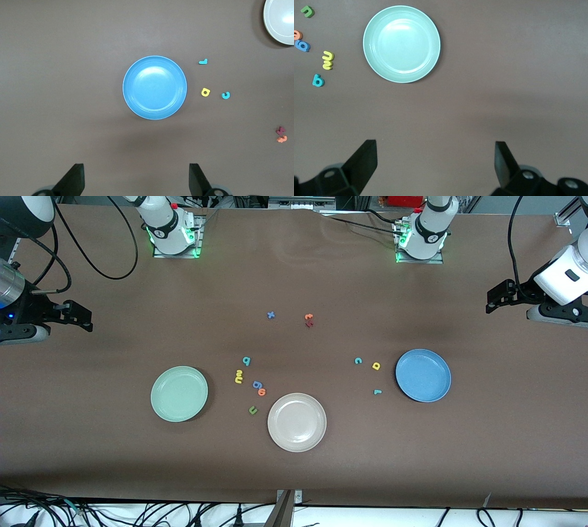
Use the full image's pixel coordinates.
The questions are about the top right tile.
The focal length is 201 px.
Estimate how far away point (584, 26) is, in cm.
55.1
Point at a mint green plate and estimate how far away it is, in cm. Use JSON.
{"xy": [402, 43], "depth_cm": 53.6}
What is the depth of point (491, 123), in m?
0.580
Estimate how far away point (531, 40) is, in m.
0.551
